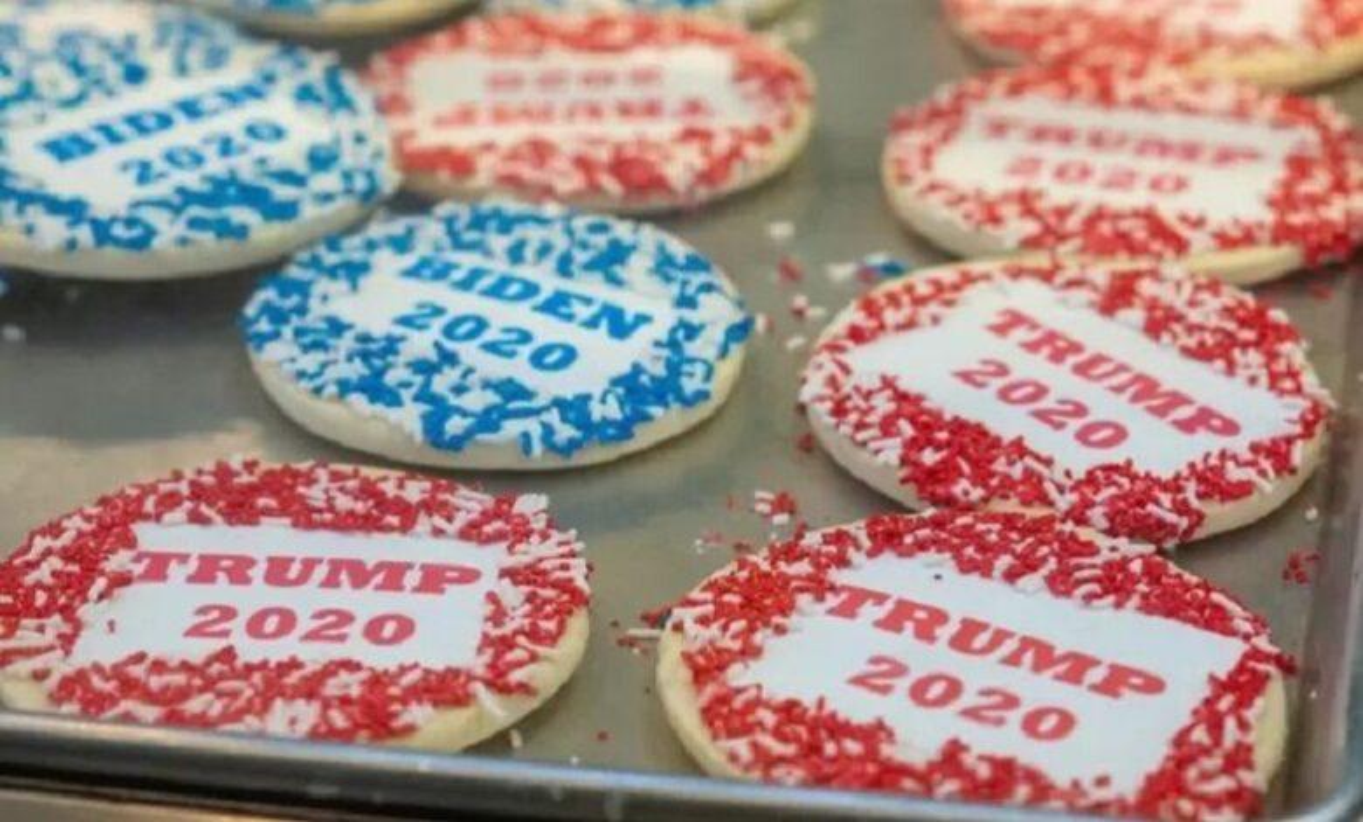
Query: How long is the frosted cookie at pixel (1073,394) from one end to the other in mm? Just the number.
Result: 90
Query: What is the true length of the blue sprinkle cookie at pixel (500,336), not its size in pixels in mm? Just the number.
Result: 90
